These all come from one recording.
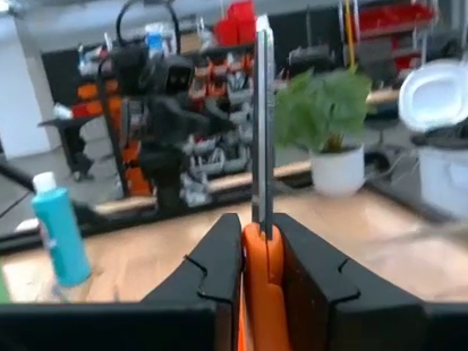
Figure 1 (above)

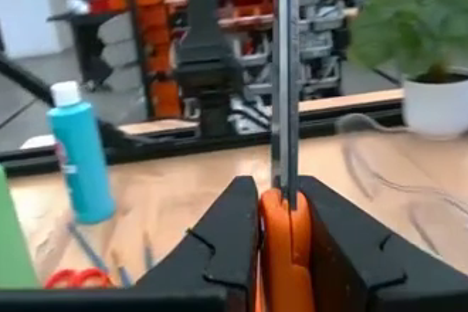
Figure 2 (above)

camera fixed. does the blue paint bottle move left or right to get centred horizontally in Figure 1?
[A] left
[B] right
[B]
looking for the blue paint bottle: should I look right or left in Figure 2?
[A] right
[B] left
[B]
